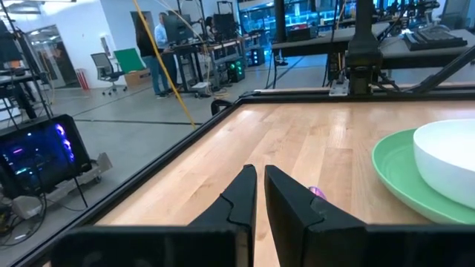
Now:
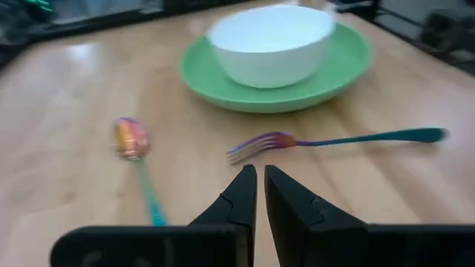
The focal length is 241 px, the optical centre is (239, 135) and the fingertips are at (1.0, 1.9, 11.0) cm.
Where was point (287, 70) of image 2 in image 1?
out of view
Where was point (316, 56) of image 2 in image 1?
out of view
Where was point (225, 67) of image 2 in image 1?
[420, 167]
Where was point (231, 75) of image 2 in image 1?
[424, 176]
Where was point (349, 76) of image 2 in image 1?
out of view
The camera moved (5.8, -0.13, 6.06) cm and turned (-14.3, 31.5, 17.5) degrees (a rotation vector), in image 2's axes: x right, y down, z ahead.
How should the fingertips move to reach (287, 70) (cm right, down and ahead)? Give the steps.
Same point in image 1: out of view, so can't triangulate
Depth ≈ 28.0 cm
Right of the camera = (x - centre x) * depth / focal length = (287 - 239) * 28.0 / 241 = 5.6 cm
Down from the camera = (y - centre y) * depth / focal length = (70 - 135) * 28.0 / 241 = -7.6 cm
Offset = (right, down, depth) - fingertips = (5.6, -7.6, 28.0) - (1.0, 1.9, 11.0) = (4.6, -9.5, 17.0) cm
Is that point where the fingertips would close? no
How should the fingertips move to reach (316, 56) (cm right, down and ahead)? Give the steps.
Same point in image 1: out of view, so can't triangulate
Depth ≈ 28.0 cm
Right of the camera = (x - centre x) * depth / focal length = (316 - 239) * 28.0 / 241 = 8.9 cm
Down from the camera = (y - centre y) * depth / focal length = (56 - 135) * 28.0 / 241 = -9.2 cm
Offset = (right, down, depth) - fingertips = (8.9, -9.2, 28.0) - (1.0, 1.9, 11.0) = (7.9, -11.1, 17.0) cm
Is that point where the fingertips would close? no
